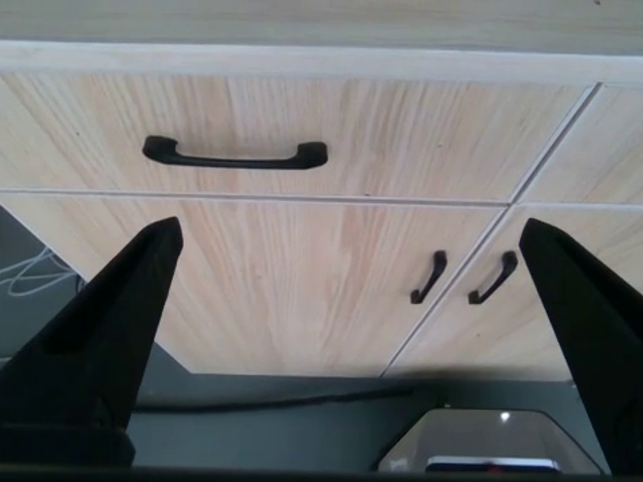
Prompt: the depth at the spot at 441,102?
[A] 18.9 cm
[B] 41.1 cm
[C] 27.9 cm
Response: [C] 27.9 cm

Prompt: Which is nearer to us in this shot, the spot at 490,58 or the spot at 295,382?
[A] the spot at 295,382
[B] the spot at 490,58
Response: [B] the spot at 490,58

Prompt: what depth is the spot at 375,407 at
[A] 99.3 cm
[B] 51.2 cm
Response: [A] 99.3 cm

Prompt: What's the distance from my viewpoint to the spot at 198,387?
[A] 47.3 cm
[B] 100.0 cm
[C] 211.6 cm
Response: [B] 100.0 cm

